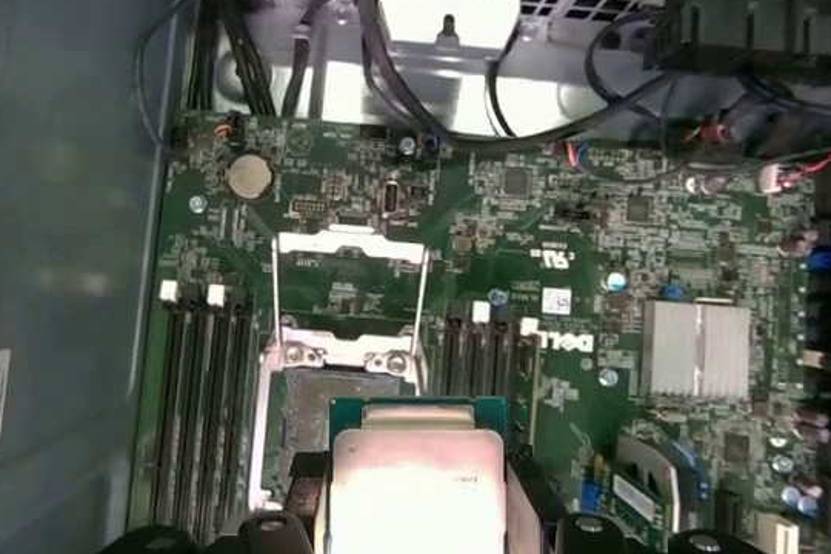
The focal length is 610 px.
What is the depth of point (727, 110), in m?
0.275
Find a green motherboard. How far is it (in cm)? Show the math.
Pixel: (462, 245)
Edges: (149, 322), (800, 372)
Size in pixels = √((800 - 149)² + (372 - 322)²) = 653 px
Real size ≈ 29.9 cm
Depth = focal length × real size / size in pixels = 610 × 29.9 / 653 = 27.9 cm
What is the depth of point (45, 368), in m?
0.195
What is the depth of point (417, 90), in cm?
30.3
